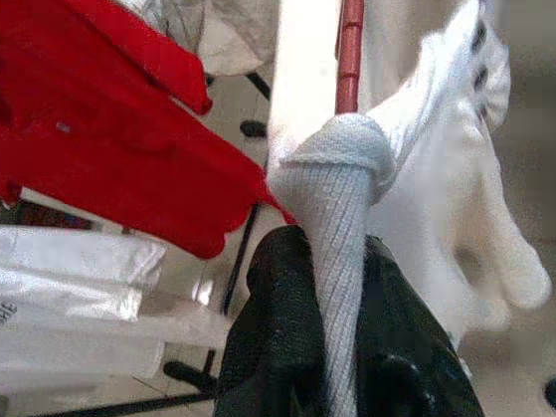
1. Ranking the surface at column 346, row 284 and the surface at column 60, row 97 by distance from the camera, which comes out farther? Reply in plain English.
Comparing the surface at column 346, row 284 with the surface at column 60, row 97, the object at greater depth is the surface at column 60, row 97.
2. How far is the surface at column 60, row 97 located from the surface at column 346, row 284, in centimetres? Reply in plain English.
Measured in 3D, the distance from the surface at column 60, row 97 to the surface at column 346, row 284 is 49.1 centimetres.
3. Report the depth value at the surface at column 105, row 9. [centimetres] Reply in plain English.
In camera coordinates, the surface at column 105, row 9 has a depth of 38.6 centimetres.
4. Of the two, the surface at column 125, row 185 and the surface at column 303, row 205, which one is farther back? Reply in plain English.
Of the two, the surface at column 125, row 185 and the surface at column 303, row 205, the farther is the surface at column 125, row 185.
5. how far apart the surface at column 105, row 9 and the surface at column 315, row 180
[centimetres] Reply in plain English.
The surface at column 315, row 180 lies at a distance from the surface at column 105, row 9 of about 40.5 centimetres.
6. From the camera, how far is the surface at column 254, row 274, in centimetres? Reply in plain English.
From where the picture was taken, the surface at column 254, row 274 is about 7.3 centimetres away.
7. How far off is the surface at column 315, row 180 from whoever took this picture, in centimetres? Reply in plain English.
The z-distance from the camera to the surface at column 315, row 180 is 6.6 centimetres.
